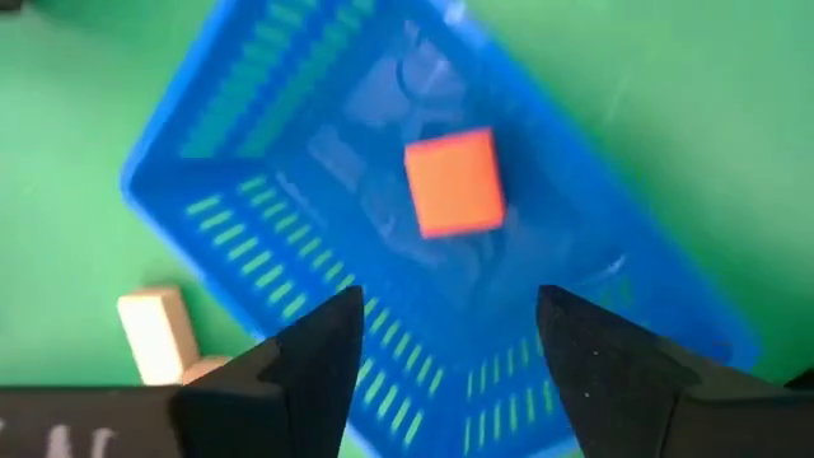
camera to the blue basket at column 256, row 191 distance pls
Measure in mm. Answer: Looks like 174 mm.
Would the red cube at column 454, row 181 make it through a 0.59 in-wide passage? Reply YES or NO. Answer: NO
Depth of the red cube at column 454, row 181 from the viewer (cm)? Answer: 14.1 cm from the camera.
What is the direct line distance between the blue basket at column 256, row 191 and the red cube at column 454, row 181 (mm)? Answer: I get 87 mm.
